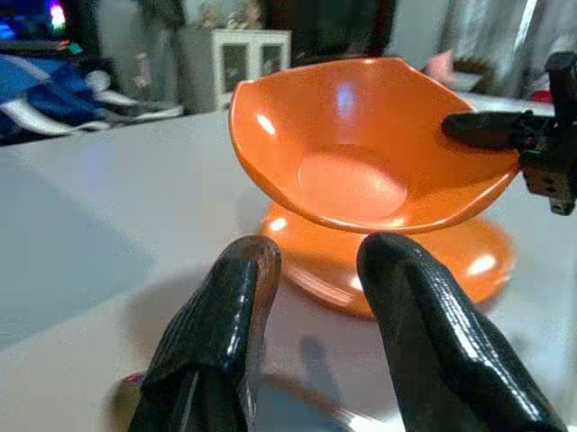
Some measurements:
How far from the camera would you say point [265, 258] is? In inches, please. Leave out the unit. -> 3
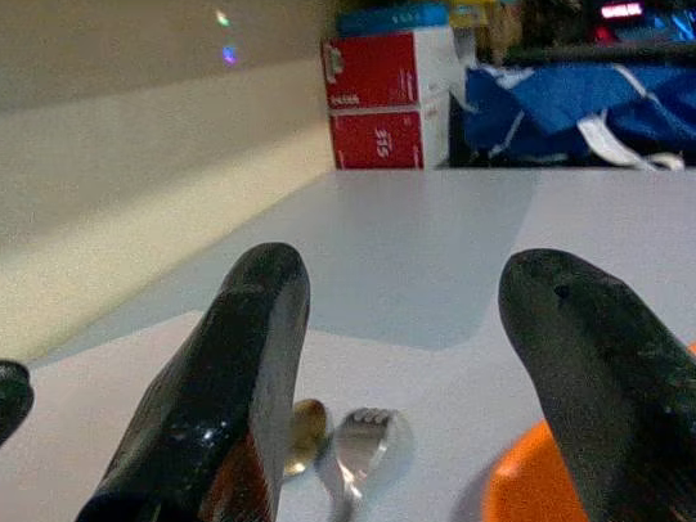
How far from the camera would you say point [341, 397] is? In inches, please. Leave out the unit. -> 12
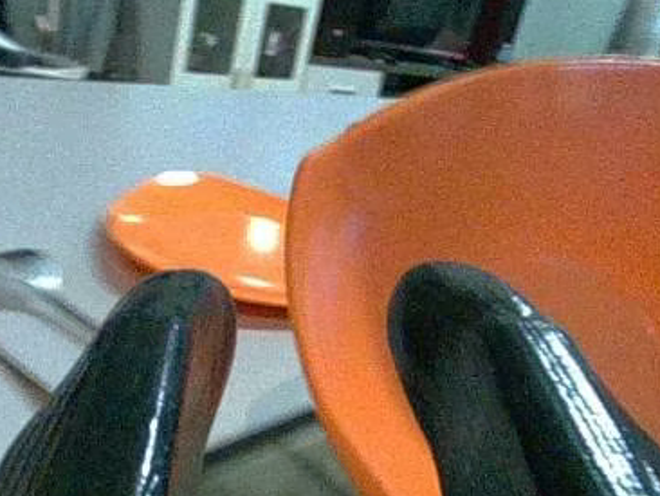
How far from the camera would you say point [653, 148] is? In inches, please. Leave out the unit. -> 11
